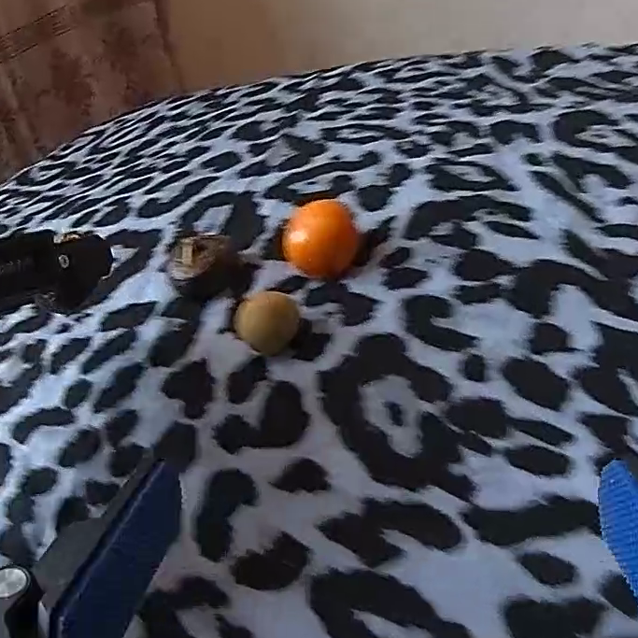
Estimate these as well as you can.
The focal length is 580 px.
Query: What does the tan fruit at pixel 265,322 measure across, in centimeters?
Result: Roughly 2.8cm
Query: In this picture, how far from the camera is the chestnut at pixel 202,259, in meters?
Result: Roughly 0.286m
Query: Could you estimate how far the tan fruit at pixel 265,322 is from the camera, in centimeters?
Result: Roughly 24.0cm
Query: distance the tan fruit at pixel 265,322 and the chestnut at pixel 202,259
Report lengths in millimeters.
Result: Roughly 71mm
